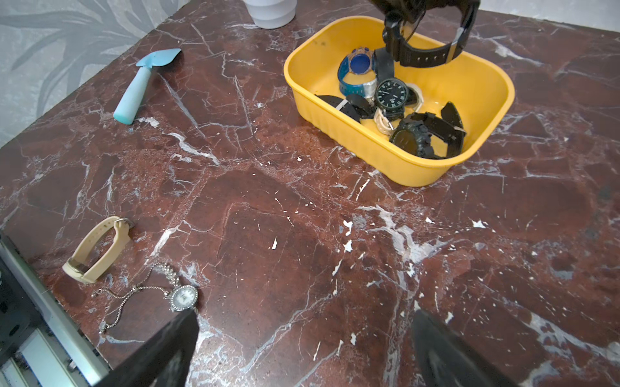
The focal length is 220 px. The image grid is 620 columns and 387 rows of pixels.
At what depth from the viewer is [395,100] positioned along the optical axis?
0.27m

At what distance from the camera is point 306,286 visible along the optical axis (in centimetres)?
22.9

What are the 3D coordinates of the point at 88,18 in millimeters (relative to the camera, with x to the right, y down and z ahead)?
(-456, -351, 463)

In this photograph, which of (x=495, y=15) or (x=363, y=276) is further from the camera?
(x=495, y=15)

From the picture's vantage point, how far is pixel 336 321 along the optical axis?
21.3 cm

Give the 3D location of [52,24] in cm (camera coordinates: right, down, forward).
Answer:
(-49.0, -31.3, 42.7)

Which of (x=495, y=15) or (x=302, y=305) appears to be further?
(x=495, y=15)

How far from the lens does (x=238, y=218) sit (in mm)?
272

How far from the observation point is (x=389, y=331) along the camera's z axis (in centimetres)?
20.4

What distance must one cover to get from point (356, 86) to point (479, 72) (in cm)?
14.1

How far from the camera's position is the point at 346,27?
322 millimetres

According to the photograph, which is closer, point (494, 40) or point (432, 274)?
point (432, 274)

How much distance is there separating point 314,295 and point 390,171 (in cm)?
15.3

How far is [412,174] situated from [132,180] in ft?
1.22

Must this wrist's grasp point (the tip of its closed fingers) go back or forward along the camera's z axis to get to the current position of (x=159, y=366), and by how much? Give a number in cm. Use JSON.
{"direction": "back", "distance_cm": 2.4}

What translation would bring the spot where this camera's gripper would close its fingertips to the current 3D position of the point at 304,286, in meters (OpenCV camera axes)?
(0.001, 0.039, 0.134)

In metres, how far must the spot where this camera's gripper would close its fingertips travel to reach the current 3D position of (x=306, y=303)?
0.14

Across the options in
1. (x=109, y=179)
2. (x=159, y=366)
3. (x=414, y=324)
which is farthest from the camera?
(x=109, y=179)

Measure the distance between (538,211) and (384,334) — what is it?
8.30 inches

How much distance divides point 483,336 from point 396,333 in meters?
0.08

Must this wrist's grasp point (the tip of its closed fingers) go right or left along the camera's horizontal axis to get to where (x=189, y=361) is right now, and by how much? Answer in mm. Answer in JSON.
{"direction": "left", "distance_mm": 47}

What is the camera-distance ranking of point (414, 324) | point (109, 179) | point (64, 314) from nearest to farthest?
point (414, 324) → point (64, 314) → point (109, 179)

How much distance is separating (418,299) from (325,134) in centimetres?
21.8

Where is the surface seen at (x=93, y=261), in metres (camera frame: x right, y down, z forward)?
(-0.258, 0.076, 0.268)

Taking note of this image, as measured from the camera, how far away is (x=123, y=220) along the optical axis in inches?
10.73

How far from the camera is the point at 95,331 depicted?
23.3 cm

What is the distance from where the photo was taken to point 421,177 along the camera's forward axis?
0.23m
